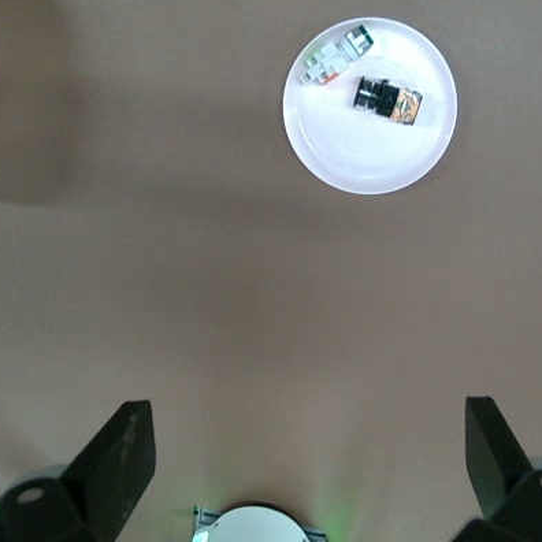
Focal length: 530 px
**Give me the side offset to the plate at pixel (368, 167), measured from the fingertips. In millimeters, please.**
right: 43 millimeters

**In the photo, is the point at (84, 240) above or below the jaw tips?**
above

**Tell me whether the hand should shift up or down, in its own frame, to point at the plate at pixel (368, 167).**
up

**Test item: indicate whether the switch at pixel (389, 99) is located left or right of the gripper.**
right

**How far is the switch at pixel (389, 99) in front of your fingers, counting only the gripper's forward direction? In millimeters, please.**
~402 millimeters

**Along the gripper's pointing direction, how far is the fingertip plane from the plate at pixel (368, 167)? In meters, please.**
~0.437 meters

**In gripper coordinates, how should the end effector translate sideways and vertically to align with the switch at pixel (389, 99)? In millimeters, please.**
right: 61 millimeters, then up: 134 millimeters

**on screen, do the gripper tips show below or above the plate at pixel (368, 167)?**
below

